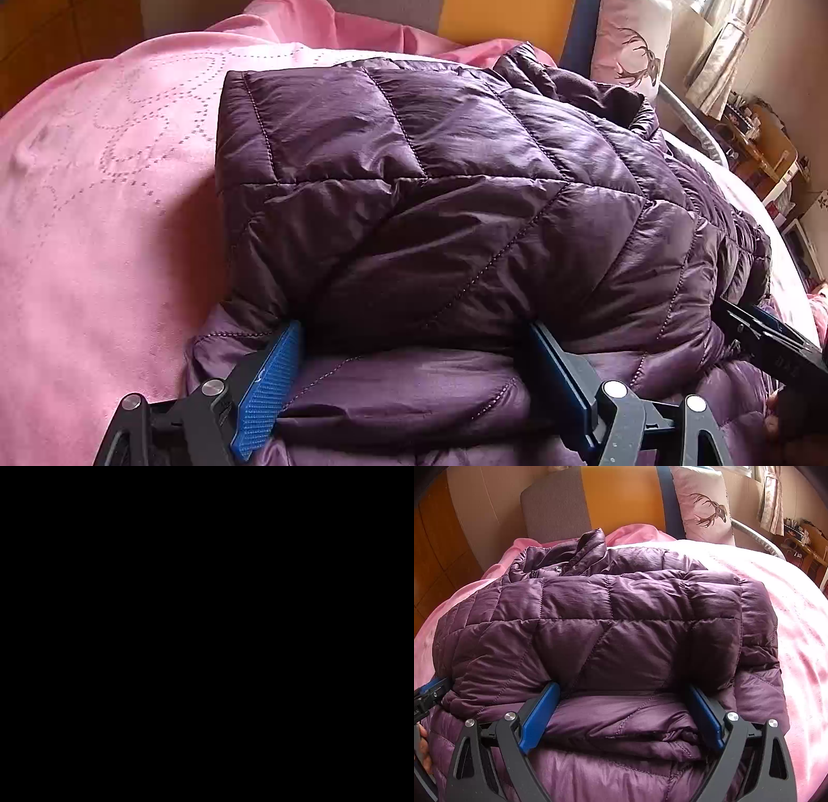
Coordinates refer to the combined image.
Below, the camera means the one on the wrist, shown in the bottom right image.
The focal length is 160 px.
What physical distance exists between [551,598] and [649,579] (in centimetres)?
7.4

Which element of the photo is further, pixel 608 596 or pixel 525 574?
pixel 525 574

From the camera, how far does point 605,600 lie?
0.104m

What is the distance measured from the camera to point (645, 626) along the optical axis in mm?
98

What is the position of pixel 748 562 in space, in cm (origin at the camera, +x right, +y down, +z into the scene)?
(24.0, -14.0, 21.7)

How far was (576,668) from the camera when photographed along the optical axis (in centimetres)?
10.0

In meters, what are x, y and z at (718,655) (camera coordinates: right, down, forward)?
(0.059, 0.012, 0.085)

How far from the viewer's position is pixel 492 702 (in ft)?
0.265

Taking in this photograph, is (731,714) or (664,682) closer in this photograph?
(731,714)

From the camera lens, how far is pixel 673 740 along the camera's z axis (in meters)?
0.073

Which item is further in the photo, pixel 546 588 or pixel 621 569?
pixel 621 569

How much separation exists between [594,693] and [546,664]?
38 mm

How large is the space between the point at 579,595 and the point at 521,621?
4.5 centimetres

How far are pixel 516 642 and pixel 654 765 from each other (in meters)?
0.116

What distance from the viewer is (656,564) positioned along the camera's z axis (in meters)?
0.166

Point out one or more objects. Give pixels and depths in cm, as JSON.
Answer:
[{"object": "purple quilted jacket", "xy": [608, 627], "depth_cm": 9.9}]

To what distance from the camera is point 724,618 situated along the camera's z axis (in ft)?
0.283

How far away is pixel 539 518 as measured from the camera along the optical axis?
63.8cm
